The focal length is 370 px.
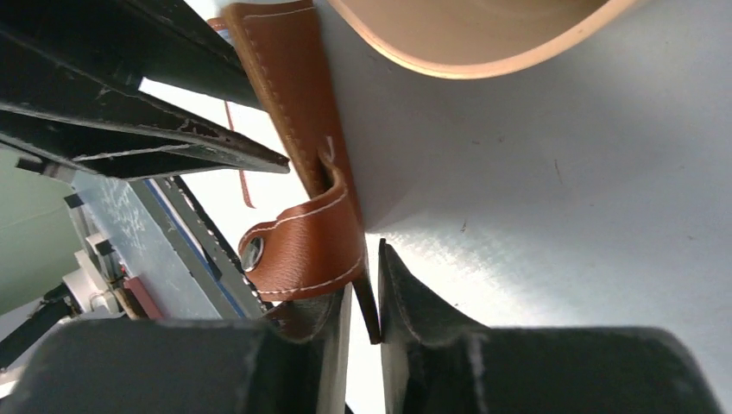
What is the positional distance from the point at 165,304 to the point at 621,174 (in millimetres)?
683

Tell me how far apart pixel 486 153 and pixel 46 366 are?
116mm

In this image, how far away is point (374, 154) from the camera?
15.6 cm

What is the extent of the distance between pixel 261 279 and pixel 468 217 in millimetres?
77

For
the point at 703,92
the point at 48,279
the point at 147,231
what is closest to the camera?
the point at 703,92

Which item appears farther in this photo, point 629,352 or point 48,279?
point 48,279

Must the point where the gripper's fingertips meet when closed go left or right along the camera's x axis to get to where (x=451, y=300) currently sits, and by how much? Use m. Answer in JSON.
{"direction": "right", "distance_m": 0.037}

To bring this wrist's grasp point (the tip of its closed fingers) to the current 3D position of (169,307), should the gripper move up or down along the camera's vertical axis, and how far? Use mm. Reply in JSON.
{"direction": "down", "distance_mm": 147}

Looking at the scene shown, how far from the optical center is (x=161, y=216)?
0.39 m

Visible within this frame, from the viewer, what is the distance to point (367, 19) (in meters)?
0.08

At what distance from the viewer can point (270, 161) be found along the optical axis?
150mm

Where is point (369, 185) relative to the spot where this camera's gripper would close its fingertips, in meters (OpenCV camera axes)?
(0.002, -0.027, 0.016)

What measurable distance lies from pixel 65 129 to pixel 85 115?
0.04 meters

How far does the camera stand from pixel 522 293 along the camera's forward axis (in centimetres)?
13.6

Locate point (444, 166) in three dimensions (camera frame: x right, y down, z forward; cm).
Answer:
(2.7, -1.5, 13.5)

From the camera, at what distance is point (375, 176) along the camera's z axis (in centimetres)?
16.1

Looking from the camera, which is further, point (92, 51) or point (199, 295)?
point (199, 295)

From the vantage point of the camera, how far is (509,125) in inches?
4.45

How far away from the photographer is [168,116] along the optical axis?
124 mm

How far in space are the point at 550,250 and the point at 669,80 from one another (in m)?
0.06

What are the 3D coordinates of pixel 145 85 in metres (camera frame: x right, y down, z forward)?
(-0.173, -0.094, 0.285)

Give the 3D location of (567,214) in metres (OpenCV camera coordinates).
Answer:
(0.060, 0.002, 0.113)

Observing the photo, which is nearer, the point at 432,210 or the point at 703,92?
the point at 703,92

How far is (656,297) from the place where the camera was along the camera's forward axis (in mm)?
105

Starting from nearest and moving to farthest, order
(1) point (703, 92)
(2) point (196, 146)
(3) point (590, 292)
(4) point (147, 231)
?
(1) point (703, 92)
(3) point (590, 292)
(2) point (196, 146)
(4) point (147, 231)

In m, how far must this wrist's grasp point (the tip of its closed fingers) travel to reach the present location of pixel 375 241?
0.03

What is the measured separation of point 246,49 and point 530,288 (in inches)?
4.97
